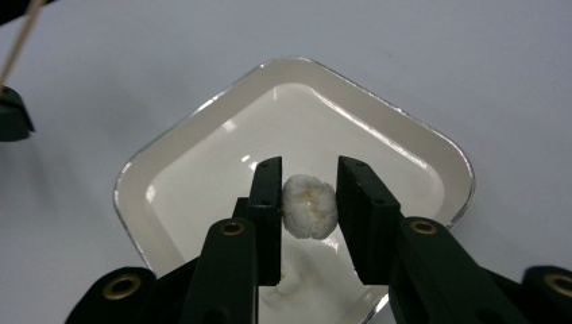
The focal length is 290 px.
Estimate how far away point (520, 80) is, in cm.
18.1
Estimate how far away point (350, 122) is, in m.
0.18
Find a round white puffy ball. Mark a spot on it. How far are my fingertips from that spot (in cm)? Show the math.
Where the fingertips would meet: pixel (308, 178), depth ~ 11.2 cm
Round white puffy ball: pixel (308, 195), depth ~ 8.9 cm
Ahead = object depth - fingertip depth = 8.9 - 11.2 = -2.3 cm
Right of the fingertips ~ -0.2 cm
Down from the fingertips ~ 0.4 cm
Distance = sqrt(ahead**2 + right**2 + down**2) = sqrt((-2.3)**2 + (-0.2)**2 + 0.4**2) = 2.3 cm
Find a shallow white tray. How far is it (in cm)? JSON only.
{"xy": [294, 112], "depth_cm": 19.7}
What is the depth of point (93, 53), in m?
0.29
